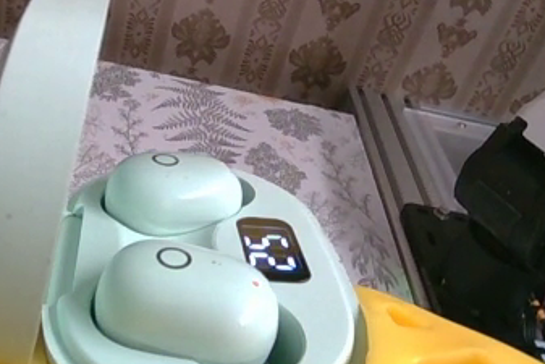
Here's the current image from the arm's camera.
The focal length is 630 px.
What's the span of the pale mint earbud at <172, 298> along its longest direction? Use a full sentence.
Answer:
Judging from the image, the pale mint earbud at <172, 298> is about 2.1 centimeters long.
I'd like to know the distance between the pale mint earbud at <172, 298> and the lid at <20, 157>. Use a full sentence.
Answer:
The segment joining the pale mint earbud at <172, 298> and the lid at <20, 157> has a length of 2.4 centimeters.
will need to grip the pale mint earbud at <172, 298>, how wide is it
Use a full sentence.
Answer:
The breadth of the pale mint earbud at <172, 298> is about 1.3 centimeters.
